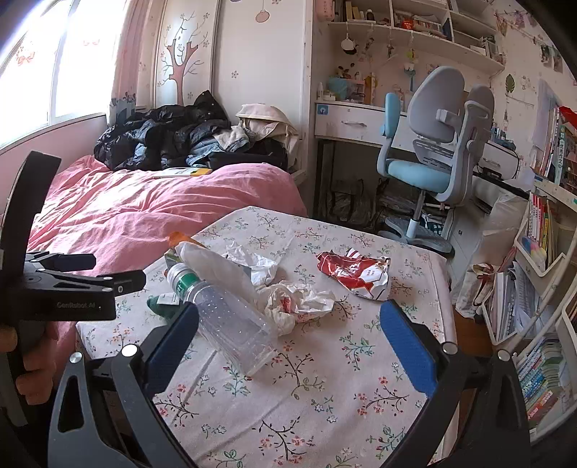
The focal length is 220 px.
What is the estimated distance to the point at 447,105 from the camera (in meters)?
0.486

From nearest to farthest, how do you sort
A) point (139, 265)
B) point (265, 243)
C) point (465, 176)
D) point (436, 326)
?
point (436, 326) < point (139, 265) < point (265, 243) < point (465, 176)

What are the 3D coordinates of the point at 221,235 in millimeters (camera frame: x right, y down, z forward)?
(-139, -14, 449)

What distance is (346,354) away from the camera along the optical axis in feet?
0.743

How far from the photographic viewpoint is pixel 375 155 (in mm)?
1430

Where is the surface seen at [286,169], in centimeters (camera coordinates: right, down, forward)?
(-1.0, -35.0, 103.0)

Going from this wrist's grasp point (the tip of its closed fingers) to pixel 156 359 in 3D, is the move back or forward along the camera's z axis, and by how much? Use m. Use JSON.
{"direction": "back", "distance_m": 0.065}

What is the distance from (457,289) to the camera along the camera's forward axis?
0.782 m

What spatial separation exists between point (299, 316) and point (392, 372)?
132mm

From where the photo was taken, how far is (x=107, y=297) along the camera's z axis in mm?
99

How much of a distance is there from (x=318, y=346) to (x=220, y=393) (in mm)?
124

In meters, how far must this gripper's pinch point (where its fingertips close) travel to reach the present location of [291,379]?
0.128

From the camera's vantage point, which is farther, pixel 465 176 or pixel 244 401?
pixel 465 176

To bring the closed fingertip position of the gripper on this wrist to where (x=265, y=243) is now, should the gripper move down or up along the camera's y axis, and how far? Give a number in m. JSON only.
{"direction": "up", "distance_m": 0.034}

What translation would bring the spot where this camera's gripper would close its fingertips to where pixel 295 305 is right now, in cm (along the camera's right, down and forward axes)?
(0.8, 4.2, 13.6)

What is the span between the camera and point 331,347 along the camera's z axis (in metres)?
0.237

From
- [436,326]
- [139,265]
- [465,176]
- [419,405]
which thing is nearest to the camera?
[419,405]

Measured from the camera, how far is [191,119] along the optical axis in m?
1.027

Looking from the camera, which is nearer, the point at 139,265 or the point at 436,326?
the point at 436,326

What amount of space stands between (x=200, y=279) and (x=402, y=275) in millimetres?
325

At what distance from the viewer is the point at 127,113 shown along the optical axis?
3.330ft

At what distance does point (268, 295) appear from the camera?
0.888 ft

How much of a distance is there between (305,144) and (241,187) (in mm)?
601

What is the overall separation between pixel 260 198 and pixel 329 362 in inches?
20.36

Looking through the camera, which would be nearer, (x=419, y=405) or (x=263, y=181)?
(x=419, y=405)

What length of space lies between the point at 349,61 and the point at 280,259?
63.36 inches

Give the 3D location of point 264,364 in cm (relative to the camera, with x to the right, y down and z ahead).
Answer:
(-2.6, 13.2, 21.2)
